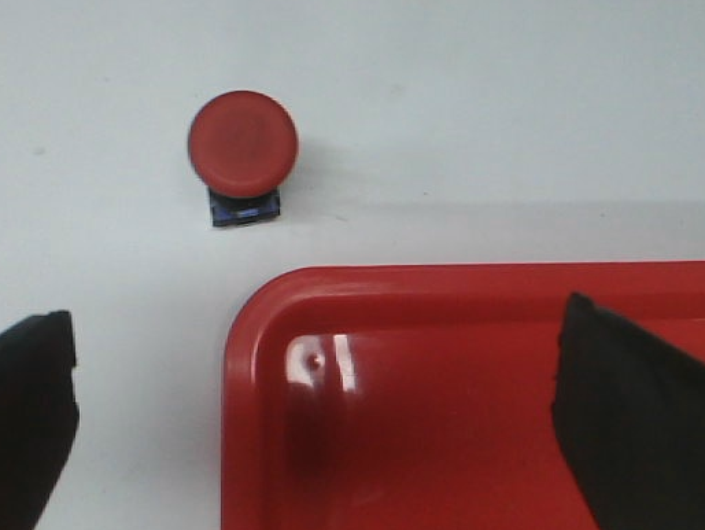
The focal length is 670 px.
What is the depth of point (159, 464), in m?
0.279
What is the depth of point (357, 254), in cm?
30.8
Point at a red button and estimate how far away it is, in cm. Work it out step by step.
Pixel: (242, 133)
Edges: (188, 144), (296, 144)
Size in the image = 296 - 188 = 108 px
True size ≈ 3.8 cm
Depth = focal length × true size / size in the image = 670 × 3.8 / 108 = 23.6 cm
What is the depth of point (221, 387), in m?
0.288
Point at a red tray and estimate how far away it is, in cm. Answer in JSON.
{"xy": [388, 393], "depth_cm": 29.5}
